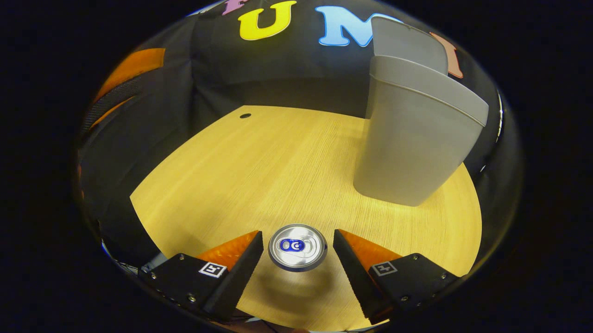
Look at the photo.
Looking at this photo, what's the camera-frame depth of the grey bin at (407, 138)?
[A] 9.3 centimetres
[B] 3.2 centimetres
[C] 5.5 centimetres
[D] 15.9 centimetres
[D] 15.9 centimetres
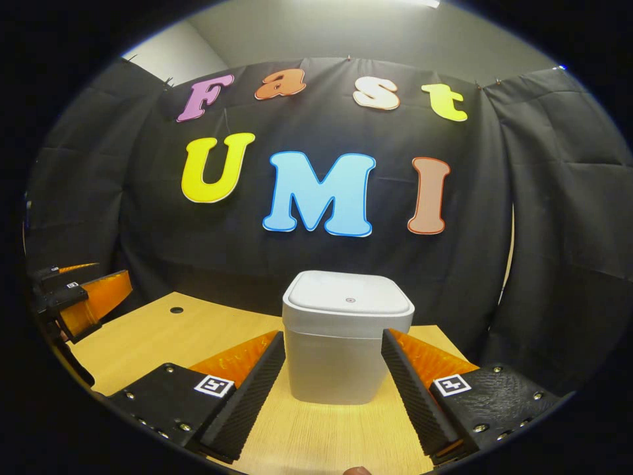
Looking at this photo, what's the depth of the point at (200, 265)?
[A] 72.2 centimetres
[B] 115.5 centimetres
[A] 72.2 centimetres
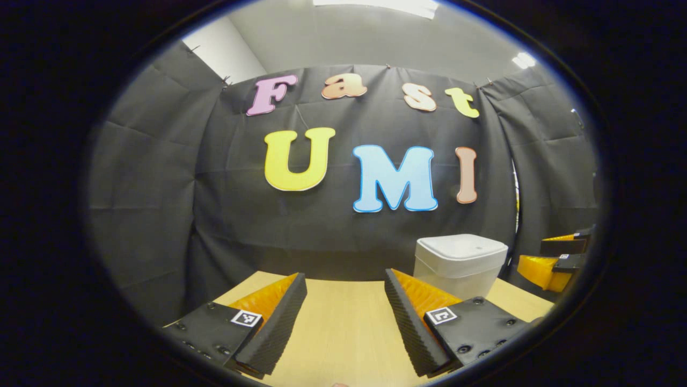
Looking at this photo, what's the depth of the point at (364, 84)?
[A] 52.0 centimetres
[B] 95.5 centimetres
[A] 52.0 centimetres
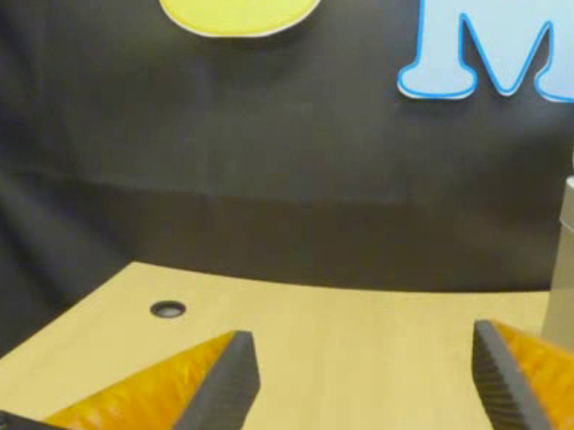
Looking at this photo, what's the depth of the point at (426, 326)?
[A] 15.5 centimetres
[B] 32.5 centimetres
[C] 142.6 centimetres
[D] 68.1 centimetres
[D] 68.1 centimetres
